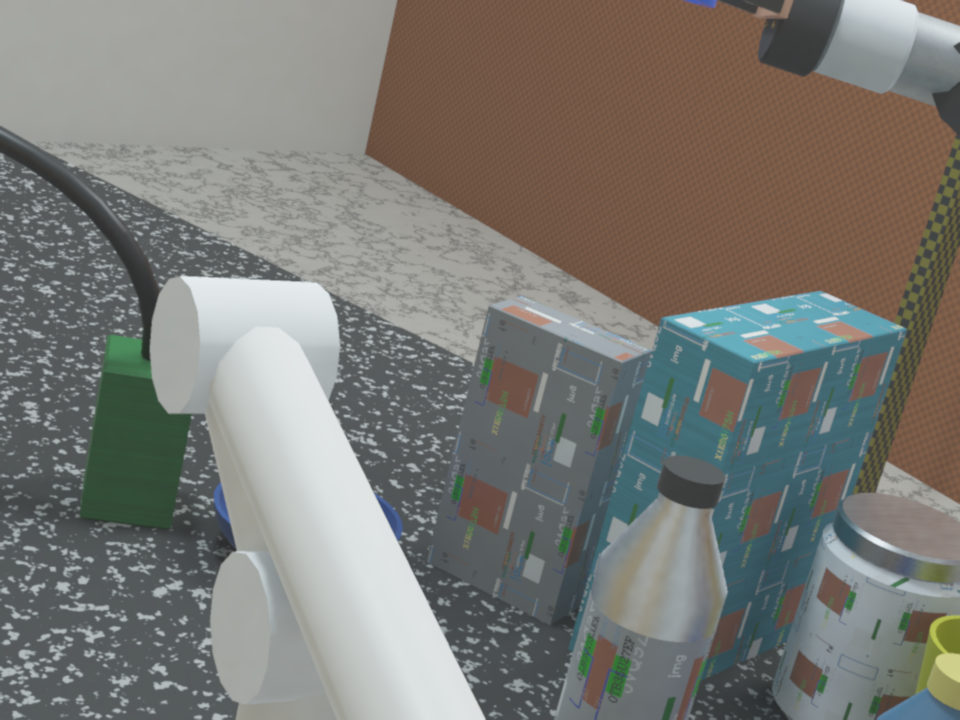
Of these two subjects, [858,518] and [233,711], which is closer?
[233,711]

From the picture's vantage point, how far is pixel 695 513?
2.691 feet

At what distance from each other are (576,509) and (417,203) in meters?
3.830

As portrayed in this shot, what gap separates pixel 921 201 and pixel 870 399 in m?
2.719

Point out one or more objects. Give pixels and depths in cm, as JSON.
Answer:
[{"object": "bottle", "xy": [652, 606], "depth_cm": 81.7}]

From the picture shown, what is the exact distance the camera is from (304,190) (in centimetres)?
467.4

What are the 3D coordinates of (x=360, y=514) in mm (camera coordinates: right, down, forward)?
(-41, 53, 605)

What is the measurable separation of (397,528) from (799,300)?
0.277 m

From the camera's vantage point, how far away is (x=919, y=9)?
363.4cm

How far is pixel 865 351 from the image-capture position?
1.012 m

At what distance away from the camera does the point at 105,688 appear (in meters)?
0.879

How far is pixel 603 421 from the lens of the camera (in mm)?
1002

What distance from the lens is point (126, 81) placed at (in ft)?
15.143

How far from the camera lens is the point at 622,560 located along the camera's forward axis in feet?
2.717

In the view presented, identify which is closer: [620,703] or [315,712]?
[315,712]

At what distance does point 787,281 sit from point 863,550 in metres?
3.038

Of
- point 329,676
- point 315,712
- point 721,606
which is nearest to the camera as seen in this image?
point 329,676

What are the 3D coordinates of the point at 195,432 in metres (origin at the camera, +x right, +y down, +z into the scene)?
(-0.193, 0.049, 1.189)
